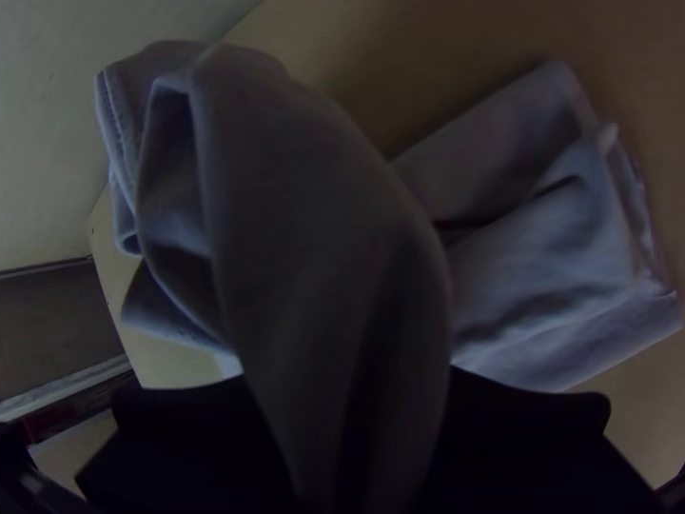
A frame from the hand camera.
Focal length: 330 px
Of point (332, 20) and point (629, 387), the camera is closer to point (629, 387).
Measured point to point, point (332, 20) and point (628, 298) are 287 millimeters apart.
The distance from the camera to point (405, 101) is 195 millimeters.
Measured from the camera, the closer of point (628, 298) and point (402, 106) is point (628, 298).
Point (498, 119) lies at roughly 162 millimeters from the camera.
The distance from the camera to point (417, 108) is 192 millimeters.
